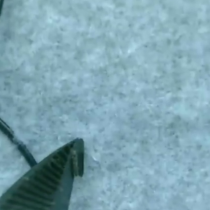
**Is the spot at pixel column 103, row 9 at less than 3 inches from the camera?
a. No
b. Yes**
a.

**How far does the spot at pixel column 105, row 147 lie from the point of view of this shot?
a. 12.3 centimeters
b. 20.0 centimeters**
a.

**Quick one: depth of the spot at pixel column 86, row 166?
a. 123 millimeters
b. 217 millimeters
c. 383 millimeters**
a.

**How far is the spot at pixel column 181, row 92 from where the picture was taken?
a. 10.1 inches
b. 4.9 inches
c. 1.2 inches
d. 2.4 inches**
b.

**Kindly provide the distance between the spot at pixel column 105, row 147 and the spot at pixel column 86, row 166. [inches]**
0.5 inches.

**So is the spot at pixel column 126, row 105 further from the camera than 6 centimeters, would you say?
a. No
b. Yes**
b.

